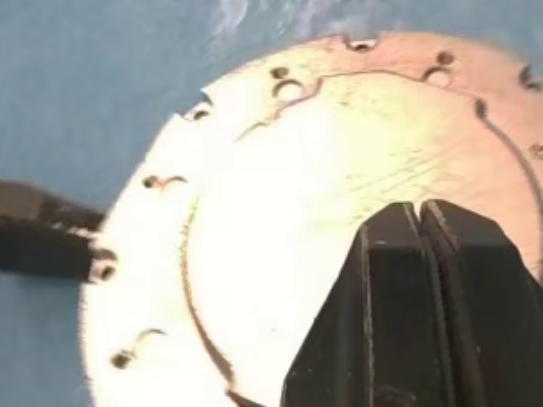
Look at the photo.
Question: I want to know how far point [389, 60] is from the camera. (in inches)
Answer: 5.3

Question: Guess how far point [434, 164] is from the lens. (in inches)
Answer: 4.6

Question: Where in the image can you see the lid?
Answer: [293, 235]

